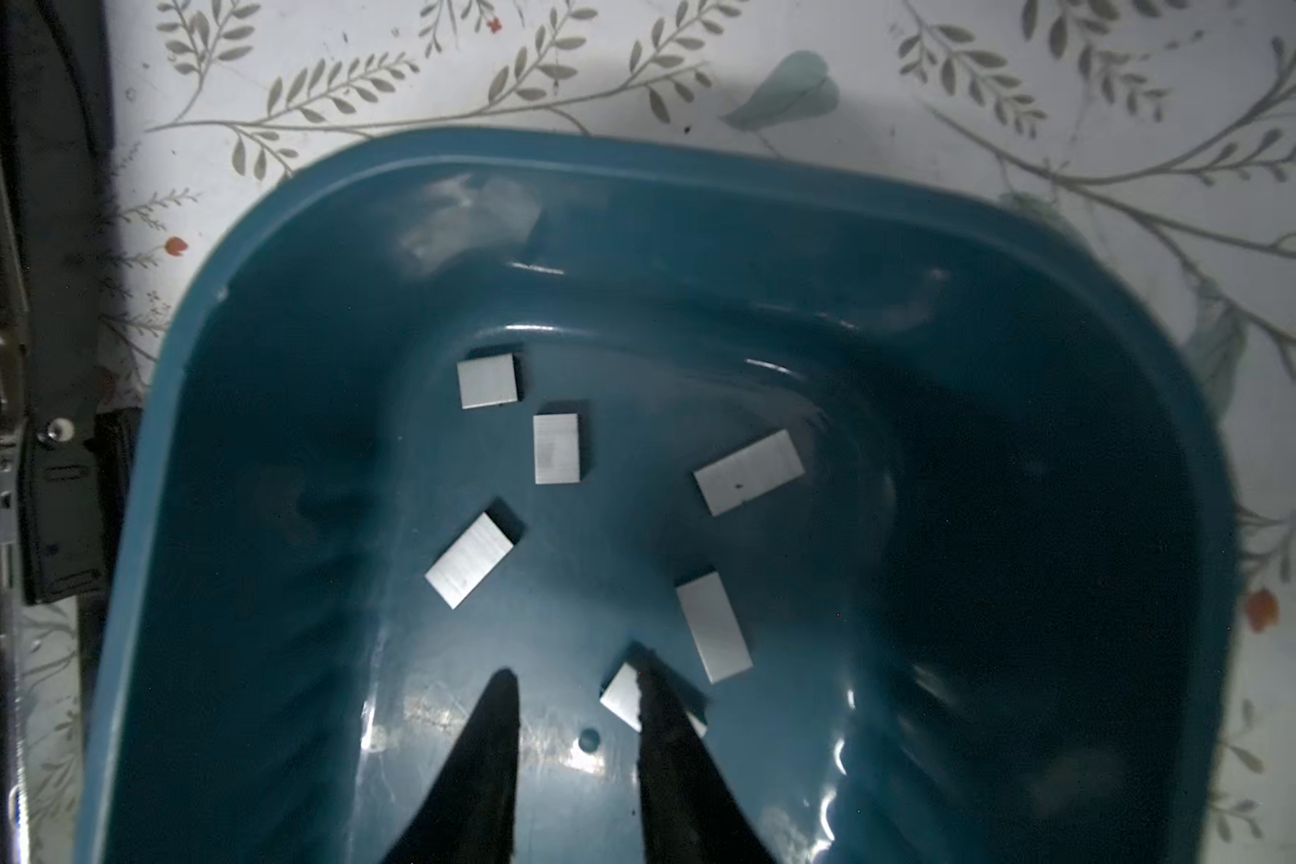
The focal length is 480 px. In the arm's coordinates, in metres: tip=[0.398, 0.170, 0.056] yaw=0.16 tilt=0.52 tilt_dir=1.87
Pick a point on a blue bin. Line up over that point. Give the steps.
Blue bin: pixel (281, 628)
Where the gripper would land: (585, 621)
Gap right in the picture ≈ -0.072 m
Gap up in the picture ≈ 0.005 m
Picture right, in the arm's axes = (cos(yaw), sin(yaw)) = (cos(0.16), sin(0.16)) = (0.987, 0.159)
Picture up, in the arm's axes = (-sin(yaw), cos(yaw)) = (-0.159, 0.987)
Move = gap right × picture right + gap up × picture up = -0.072 × (0.987, 0.159) + 0.005 × (-0.159, 0.987) = (-0.072, -0.007) m
Goal = tip + move = (0.398, 0.170) + (-0.072, -0.007) = (0.326, 0.163) m
Distance to move = √((-0.072)² + (-0.007)²) = 0.072 m
Lined up already (within 0.02 m)? 0.072 ≥ 0.02, so no
